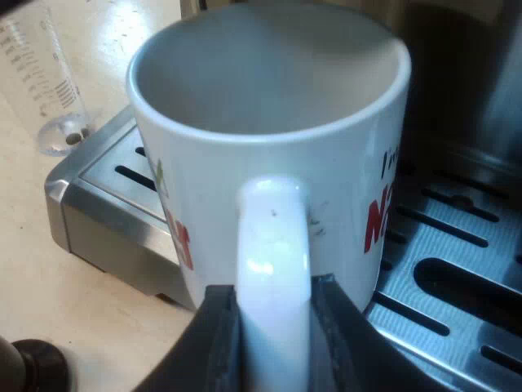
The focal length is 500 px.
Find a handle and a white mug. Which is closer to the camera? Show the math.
Handle: pixel (272, 285), depth ≈ 10.2 cm
White mug: pixel (269, 106), depth ≈ 19.1 cm
Comparison: 10.2 < 19.1
Closer: handle
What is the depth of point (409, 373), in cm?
7.2
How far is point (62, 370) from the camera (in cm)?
24.1
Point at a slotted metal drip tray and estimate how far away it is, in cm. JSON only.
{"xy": [446, 304], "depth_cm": 20.2}
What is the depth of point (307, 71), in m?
0.181
